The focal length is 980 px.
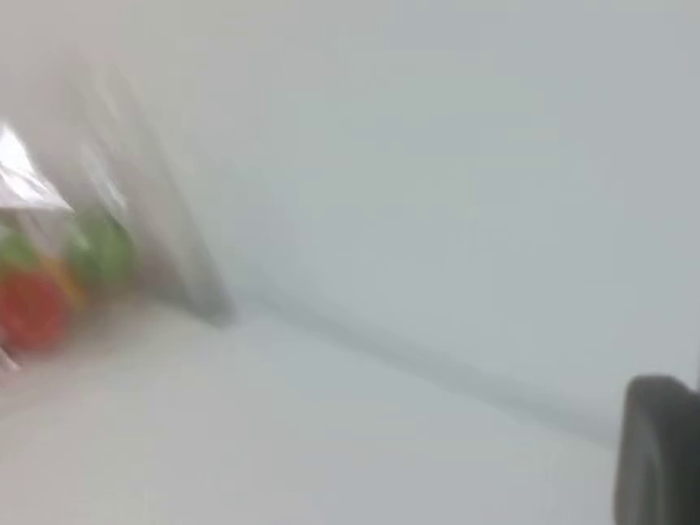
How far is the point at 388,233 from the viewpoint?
66.3cm

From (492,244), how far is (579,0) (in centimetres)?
16.1

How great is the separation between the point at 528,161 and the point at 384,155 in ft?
0.380

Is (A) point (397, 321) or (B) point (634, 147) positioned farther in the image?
(A) point (397, 321)

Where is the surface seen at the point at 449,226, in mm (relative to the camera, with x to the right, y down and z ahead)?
(63, -23, 620)

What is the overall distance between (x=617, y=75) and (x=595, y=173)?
5.5 centimetres

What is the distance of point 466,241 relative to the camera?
61.4 centimetres

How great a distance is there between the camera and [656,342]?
0.537 metres

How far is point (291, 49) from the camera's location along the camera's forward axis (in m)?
0.666

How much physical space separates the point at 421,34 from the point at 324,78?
9.6 cm

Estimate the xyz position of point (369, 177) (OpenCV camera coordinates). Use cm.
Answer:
(1.3, -5.7, 65.8)

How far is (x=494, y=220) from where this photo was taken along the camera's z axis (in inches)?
23.23

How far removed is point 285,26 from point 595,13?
23.9 centimetres

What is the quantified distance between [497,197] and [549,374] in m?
0.115

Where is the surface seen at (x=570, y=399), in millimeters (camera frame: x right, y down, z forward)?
(134, 83, 595)

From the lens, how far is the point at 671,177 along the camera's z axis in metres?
0.496

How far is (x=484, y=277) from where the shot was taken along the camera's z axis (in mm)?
613

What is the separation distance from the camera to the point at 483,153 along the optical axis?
0.578 m

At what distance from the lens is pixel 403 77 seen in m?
0.600
